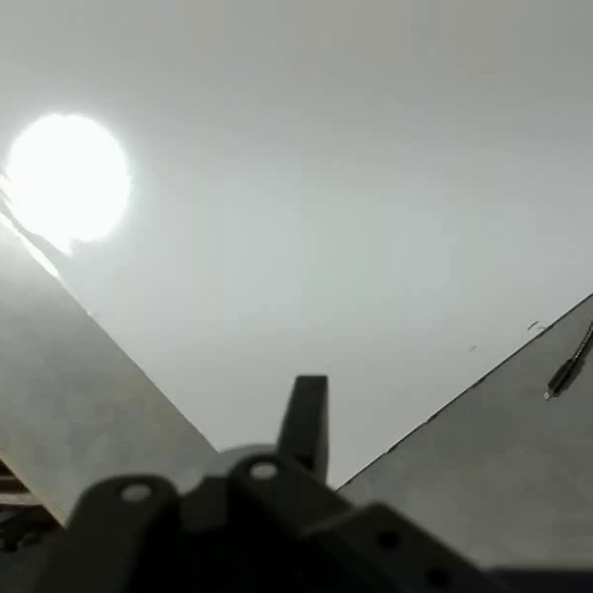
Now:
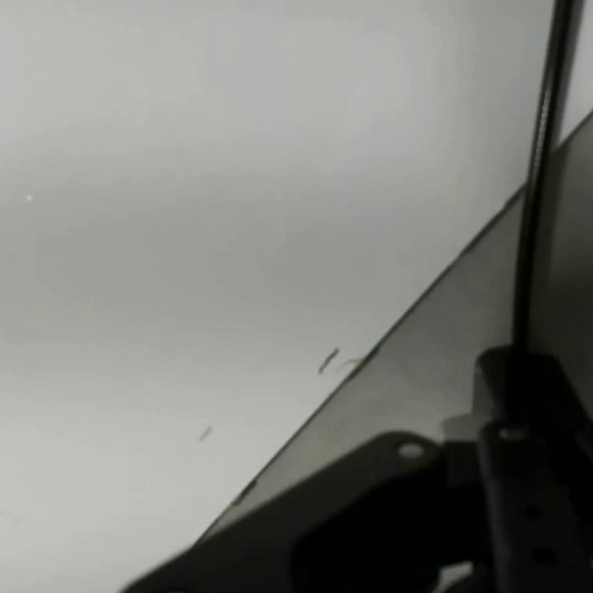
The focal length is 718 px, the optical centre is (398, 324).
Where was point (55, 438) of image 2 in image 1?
[410, 339]
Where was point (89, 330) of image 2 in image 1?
[442, 293]
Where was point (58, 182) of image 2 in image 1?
[452, 231]
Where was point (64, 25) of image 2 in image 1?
[474, 176]
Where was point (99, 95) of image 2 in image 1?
[478, 202]
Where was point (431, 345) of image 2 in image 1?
[584, 327]
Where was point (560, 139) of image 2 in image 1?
out of view
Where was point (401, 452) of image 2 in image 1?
on the gripper
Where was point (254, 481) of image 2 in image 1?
[489, 379]
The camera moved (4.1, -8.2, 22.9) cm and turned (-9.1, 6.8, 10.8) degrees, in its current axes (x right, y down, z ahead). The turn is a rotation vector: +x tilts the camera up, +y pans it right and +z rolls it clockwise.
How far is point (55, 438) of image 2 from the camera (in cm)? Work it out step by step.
Match in image 1: (410, 339)
Lens distortion: small
Without the rotation = (410, 339) rotated by (9.1, -6.8, -10.8) degrees = (316, 230)
Parallax in x = 316 - 55 = 261 px
Pixels from centre = 316 - 398 = -82 px
Depth = (focal length * move right - pixels from centre * move ahead) / parallax = (718 * 4.1 - (-82) * 22.9) / 261 = (2943.8 - (-1877.8)) / 261 = 4821.6 / 261 = 18.5 cm
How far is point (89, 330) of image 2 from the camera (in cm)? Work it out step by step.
Match in image 1: (442, 293)
Lens distortion: small
Without the rotation = (442, 293) rotated by (9.1, -6.8, -10.8) degrees = (339, 178)
Parallax in x = 339 - 89 = 250 px
Pixels from centre = 339 - 398 = -59 px
Depth = (focal length * move right - pixels from centre * move ahead) / parallax = (718 * 4.1 - (-59) * 22.9) / 250 = (2943.8 - (-1351.1)) / 250 = 4294.9 / 250 = 17.2 cm
